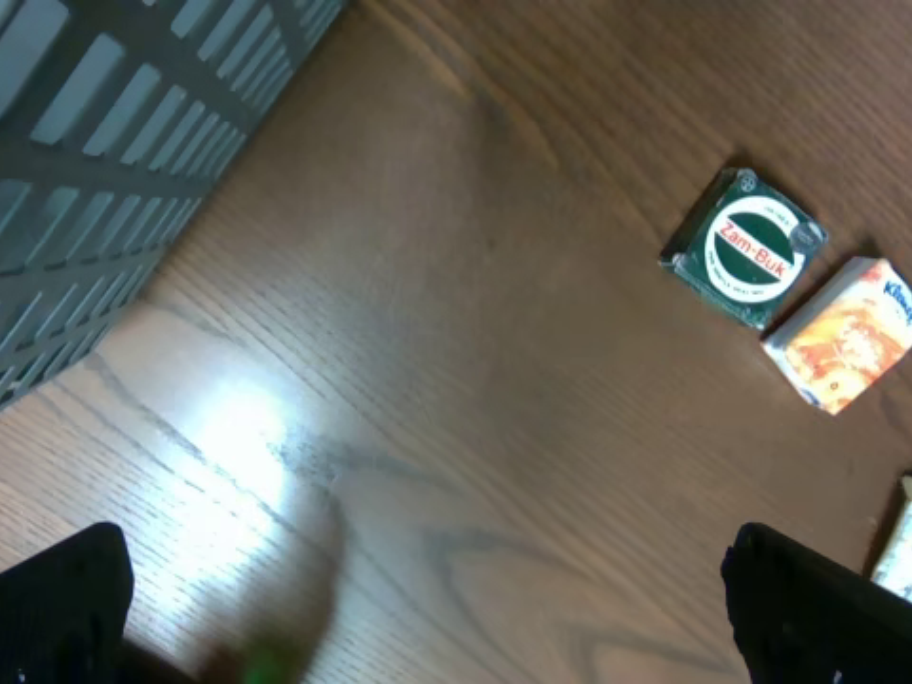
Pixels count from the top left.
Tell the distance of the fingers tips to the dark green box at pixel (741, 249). approximately 30.0 cm
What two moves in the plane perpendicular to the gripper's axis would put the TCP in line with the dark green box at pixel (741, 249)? right: 17.0 cm, down: 2.7 cm
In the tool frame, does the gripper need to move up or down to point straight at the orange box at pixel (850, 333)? down
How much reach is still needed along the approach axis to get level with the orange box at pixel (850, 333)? approximately 22.9 cm
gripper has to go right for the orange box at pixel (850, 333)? yes
